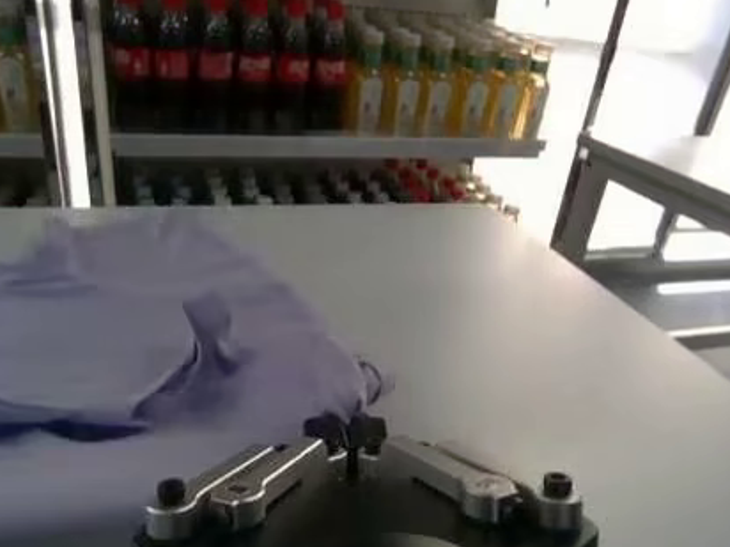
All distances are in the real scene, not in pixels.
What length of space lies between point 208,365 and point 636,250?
2408 millimetres

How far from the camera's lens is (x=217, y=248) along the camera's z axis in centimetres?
49.2

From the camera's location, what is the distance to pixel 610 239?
2.38 meters

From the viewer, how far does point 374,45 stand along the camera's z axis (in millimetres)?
1093

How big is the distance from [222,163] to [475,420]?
3.595 ft

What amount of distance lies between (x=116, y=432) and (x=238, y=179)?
103.6 centimetres

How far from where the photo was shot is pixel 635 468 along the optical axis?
33.2 cm

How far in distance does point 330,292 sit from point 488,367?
136mm

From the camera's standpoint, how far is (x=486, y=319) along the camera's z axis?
1.497 ft

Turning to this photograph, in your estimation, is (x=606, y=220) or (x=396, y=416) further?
(x=606, y=220)

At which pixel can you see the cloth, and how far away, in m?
(23, 347), 0.351 m

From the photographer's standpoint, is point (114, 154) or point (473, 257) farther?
point (114, 154)

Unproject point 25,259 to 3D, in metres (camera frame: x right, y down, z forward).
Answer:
(-0.265, -0.011, 0.443)

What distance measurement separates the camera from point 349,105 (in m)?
1.14

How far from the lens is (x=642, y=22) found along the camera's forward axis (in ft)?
6.38

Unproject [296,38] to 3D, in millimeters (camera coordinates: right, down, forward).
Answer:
(-122, -415, 1048)

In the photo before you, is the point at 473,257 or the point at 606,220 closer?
the point at 473,257

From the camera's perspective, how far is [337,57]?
3.553 ft
